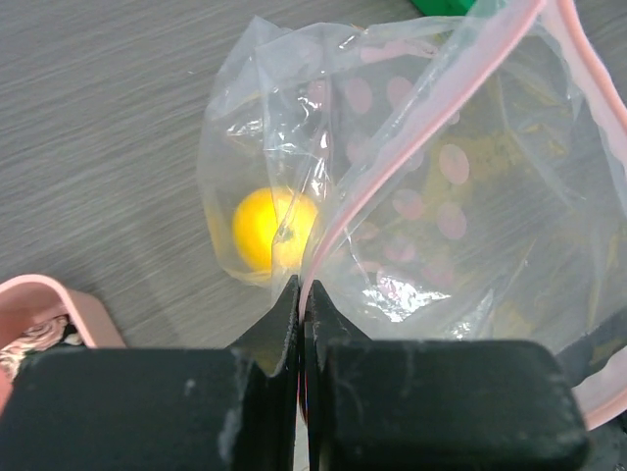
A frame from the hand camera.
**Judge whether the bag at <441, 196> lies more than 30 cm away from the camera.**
yes

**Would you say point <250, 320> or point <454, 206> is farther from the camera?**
point <454, 206>

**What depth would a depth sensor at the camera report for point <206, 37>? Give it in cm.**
40.7

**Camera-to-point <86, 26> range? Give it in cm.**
39.2

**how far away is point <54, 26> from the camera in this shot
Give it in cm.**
38.7

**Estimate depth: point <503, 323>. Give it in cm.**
41.8

